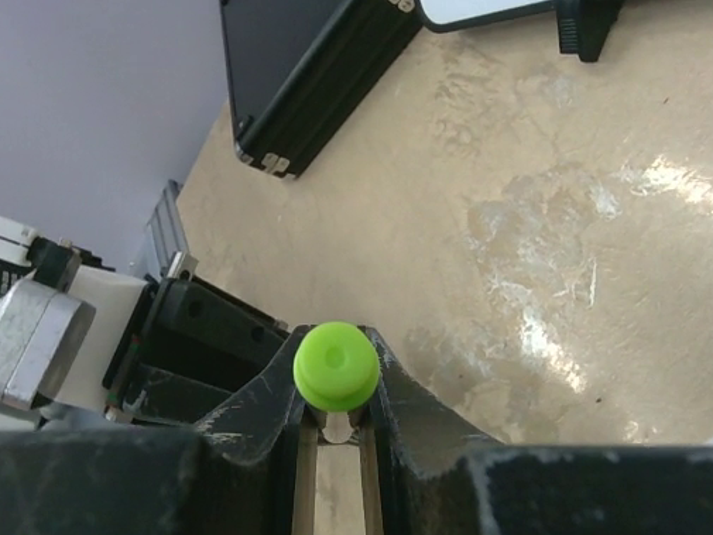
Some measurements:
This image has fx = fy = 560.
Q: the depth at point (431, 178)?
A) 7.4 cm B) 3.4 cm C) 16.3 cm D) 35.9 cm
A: D
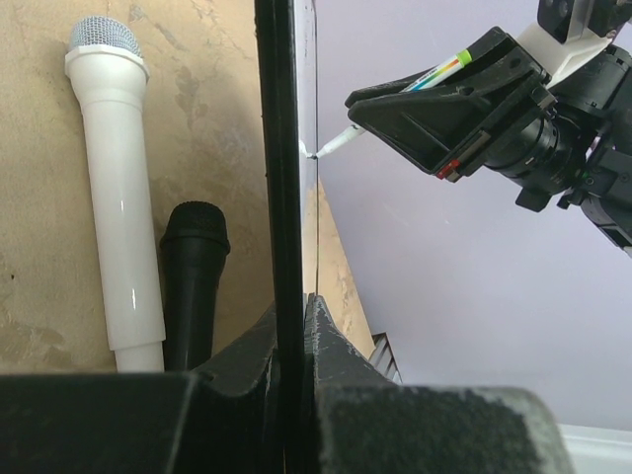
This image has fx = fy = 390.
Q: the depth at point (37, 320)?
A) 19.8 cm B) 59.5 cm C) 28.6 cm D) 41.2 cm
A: A
